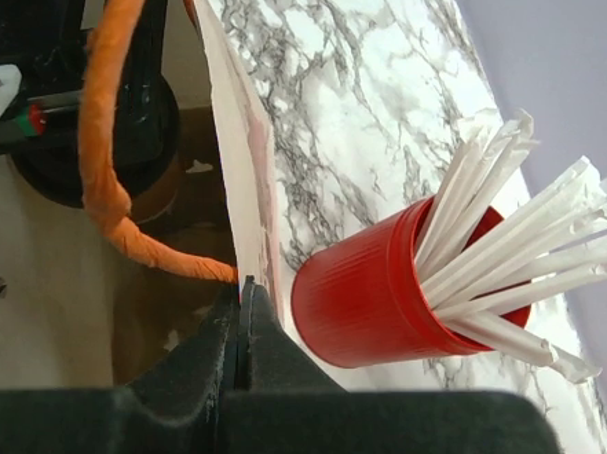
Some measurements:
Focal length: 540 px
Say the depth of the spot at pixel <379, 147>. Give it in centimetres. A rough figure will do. around 56cm
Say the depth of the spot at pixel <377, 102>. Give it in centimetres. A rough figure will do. around 58cm
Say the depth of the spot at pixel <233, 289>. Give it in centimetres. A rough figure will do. around 14cm
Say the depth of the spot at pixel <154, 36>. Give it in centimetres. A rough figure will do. around 17cm
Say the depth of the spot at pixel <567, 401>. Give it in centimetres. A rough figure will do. around 58cm
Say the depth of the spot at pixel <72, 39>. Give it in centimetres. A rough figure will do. around 15cm
